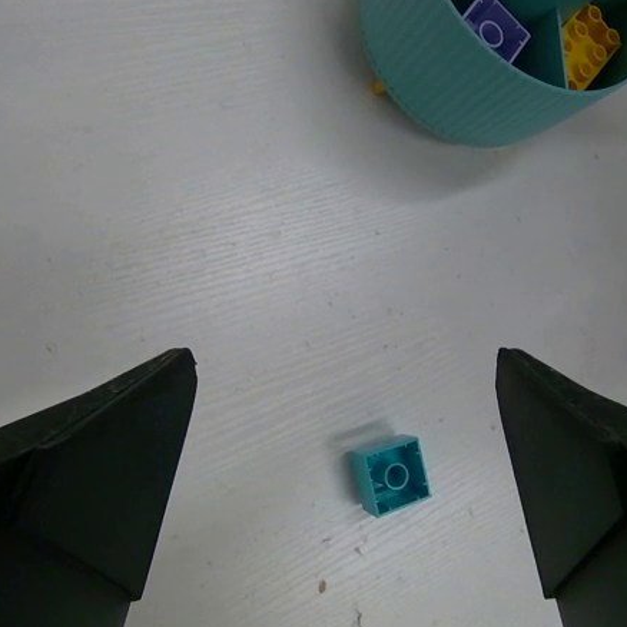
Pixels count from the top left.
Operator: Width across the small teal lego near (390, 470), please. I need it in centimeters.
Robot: It measures about 3.6 cm.
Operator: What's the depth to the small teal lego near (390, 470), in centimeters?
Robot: Somewhere near 29.1 cm.
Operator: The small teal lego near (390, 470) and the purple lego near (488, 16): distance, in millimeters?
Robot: I get 231 mm.
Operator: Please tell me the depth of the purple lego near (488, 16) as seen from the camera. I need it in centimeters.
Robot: Approximately 26.8 cm.
